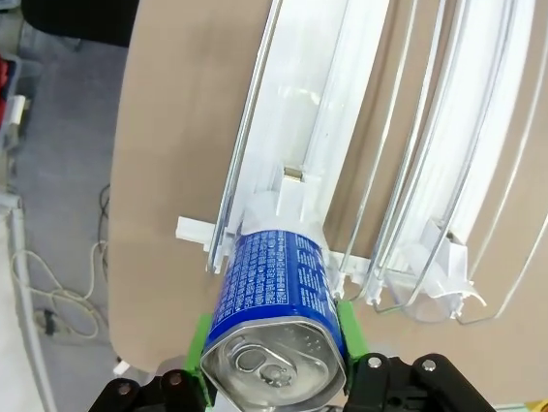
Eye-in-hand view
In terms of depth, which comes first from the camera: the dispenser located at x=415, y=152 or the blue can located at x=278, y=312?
blue can

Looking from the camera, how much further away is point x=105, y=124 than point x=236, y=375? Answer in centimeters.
101.6

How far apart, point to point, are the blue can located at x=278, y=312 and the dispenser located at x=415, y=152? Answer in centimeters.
17.0

